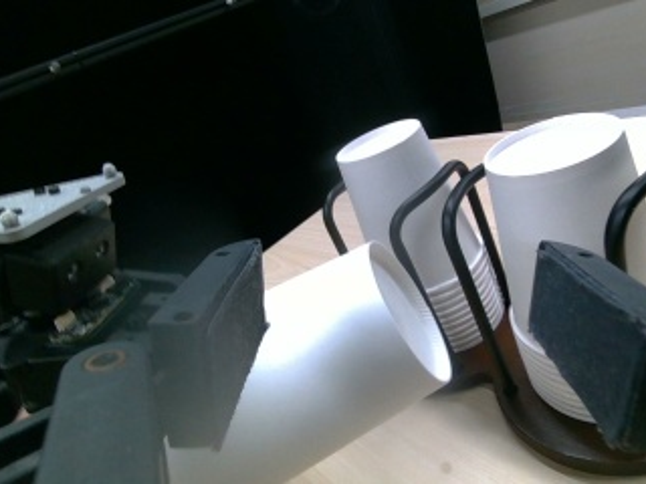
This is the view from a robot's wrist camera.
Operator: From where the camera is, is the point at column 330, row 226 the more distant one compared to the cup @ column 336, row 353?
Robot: yep
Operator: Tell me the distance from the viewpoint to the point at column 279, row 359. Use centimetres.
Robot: Estimated at 13.1 centimetres.
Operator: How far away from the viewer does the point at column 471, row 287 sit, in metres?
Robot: Somewhere near 0.205 metres.
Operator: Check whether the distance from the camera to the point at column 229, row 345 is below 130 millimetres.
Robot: yep
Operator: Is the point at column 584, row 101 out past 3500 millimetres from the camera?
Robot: nope
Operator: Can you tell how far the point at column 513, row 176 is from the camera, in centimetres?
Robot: Close to 16.3 centimetres.
